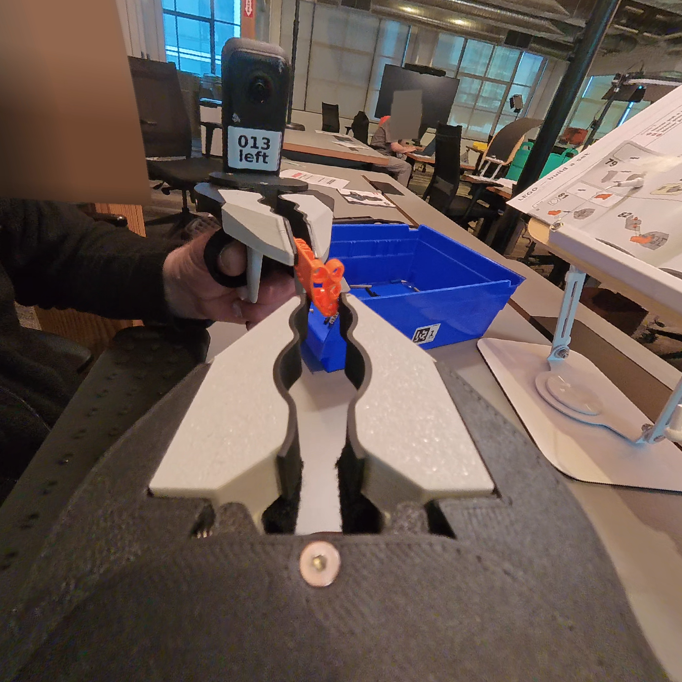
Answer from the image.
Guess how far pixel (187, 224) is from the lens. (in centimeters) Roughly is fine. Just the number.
229
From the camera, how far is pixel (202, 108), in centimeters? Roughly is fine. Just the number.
456
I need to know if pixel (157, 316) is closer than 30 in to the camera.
yes
